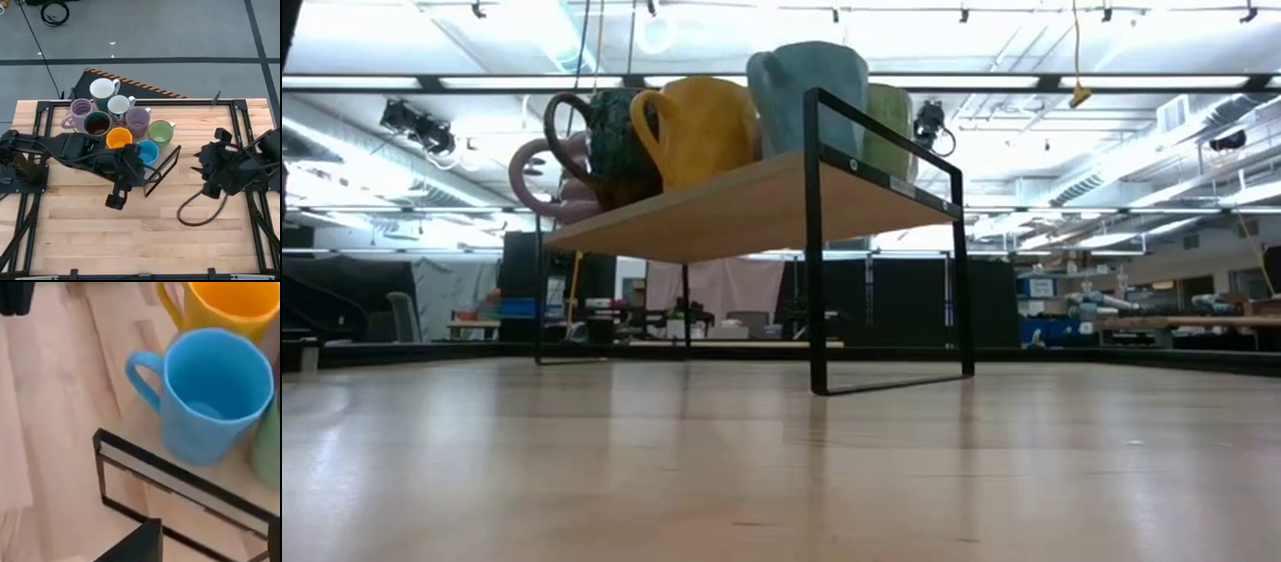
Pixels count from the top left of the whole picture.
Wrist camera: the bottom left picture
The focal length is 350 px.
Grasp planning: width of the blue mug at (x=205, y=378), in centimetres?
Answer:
About 9.7 centimetres
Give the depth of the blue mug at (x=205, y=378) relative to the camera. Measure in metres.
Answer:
About 0.314 metres
